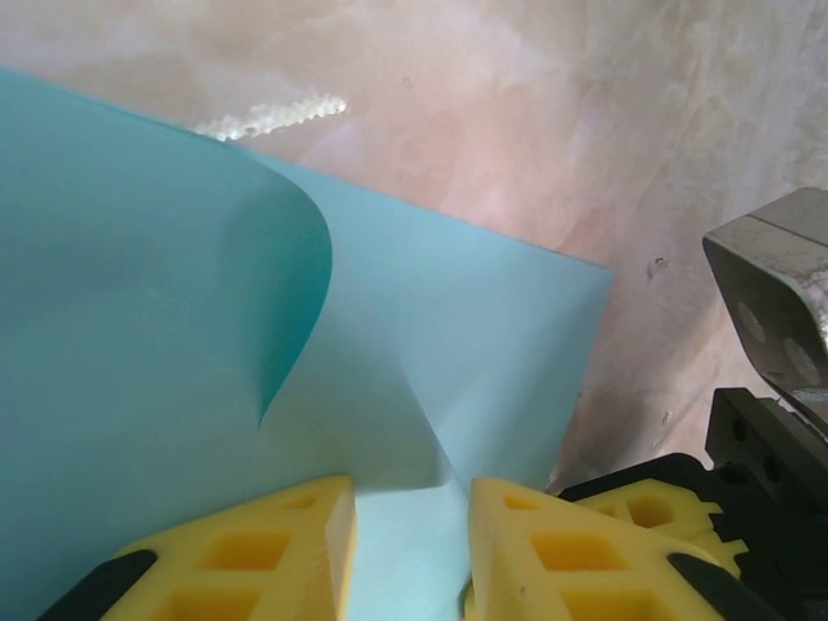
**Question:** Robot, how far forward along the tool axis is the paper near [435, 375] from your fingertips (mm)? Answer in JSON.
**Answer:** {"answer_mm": 17}

